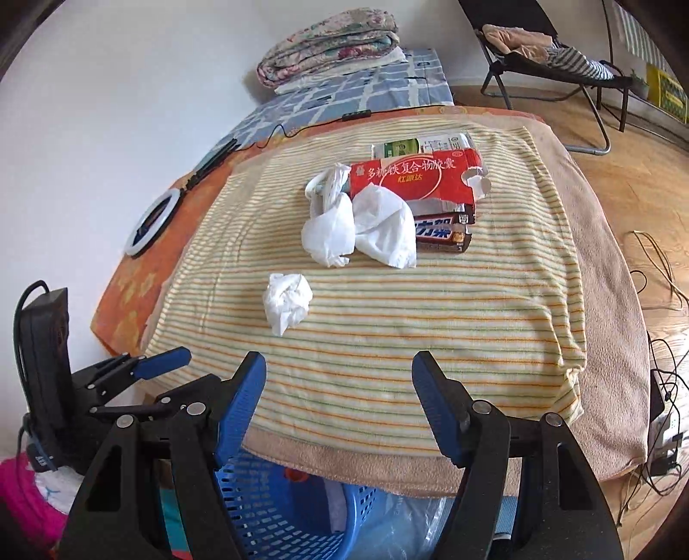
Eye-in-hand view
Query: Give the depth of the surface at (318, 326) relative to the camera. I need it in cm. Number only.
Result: 24.7
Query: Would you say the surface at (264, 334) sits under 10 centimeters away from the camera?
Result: no
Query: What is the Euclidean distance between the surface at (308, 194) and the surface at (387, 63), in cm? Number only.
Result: 108.1
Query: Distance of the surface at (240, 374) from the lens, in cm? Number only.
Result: 9.2
